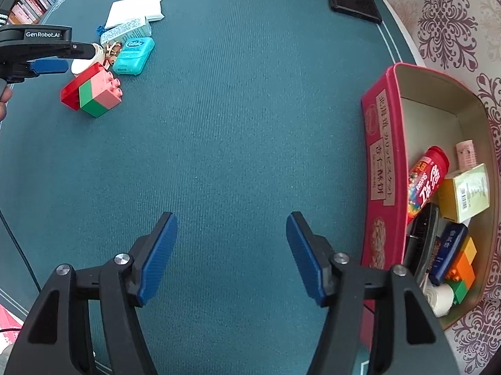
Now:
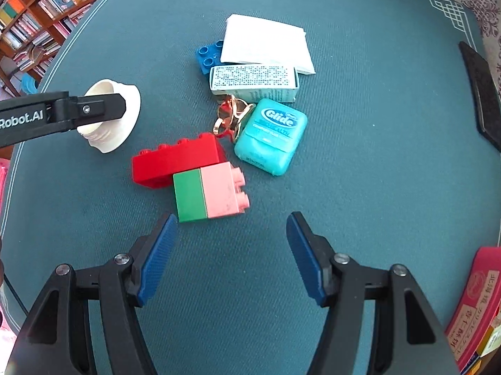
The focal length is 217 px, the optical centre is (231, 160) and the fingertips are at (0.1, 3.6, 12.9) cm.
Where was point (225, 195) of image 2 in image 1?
[100, 83]
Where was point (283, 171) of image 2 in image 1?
[140, 70]
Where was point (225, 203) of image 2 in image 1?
[100, 87]
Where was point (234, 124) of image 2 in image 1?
[111, 54]
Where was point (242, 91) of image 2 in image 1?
[117, 38]
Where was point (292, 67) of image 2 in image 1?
[144, 16]
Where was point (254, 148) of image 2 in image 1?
[121, 63]
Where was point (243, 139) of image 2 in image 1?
[116, 61]
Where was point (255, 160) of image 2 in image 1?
[122, 68]
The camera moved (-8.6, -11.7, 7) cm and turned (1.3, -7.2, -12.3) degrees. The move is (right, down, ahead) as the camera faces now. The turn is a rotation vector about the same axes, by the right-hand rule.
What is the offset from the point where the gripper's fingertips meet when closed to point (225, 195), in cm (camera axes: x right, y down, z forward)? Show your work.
In image 1: (100, 83)
Lens distortion: too large to triangulate
Depth ≈ 12.5 cm
Right of the camera = (x - centre x) · depth / focal length = (225 - 231) · 12.5 / 217 = -0.3 cm
Down from the camera = (y - centre y) · depth / focal length = (195 - 160) · 12.5 / 217 = 2.0 cm
Offset = (right, down, depth) - fingertips = (-0.3, 2.0, 12.5) - (0.1, 3.6, 12.9) = (-0.4, -1.6, -0.4) cm
If I closed now, would that point be between the fingertips? maybe
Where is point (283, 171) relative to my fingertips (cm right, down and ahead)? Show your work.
In image 1: (140, 70)
Lens distortion: too large to triangulate
Depth ≈ 14.2 cm
Right of the camera = (x - centre x) · depth / focal length = (283 - 231) · 14.2 / 217 = 3.4 cm
Down from the camera = (y - centre y) · depth / focal length = (171 - 160) · 14.2 / 217 = 0.7 cm
Offset = (right, down, depth) - fingertips = (3.4, 0.7, 14.2) - (0.1, 3.6, 12.9) = (3.3, -2.9, 1.3) cm
If I closed now, would that point be between the fingertips? no
